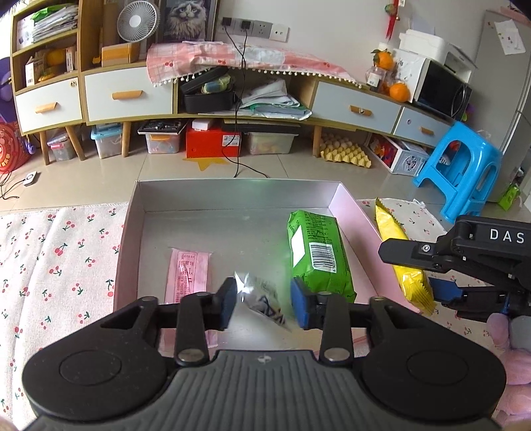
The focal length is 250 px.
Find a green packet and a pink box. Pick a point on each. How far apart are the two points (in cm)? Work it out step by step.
Green packet: at (317, 252), depth ~ 20.6 cm
Pink box: at (356, 219), depth ~ 27.7 cm
Difference in the image plane ~ 7.0 cm
Depth difference = 27.7 - 20.6 = 7.1 cm
Straight-line distance = sqrt(difference in the image plane**2 + depth difference**2) = sqrt(7.0**2 + 7.1**2) = 10.0 cm
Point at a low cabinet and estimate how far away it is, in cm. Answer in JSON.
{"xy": [130, 96], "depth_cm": 71.0}
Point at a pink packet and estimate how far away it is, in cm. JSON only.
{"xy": [189, 268], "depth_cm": 19.0}
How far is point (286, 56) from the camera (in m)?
0.796
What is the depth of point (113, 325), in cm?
7.2
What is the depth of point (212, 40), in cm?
83.0
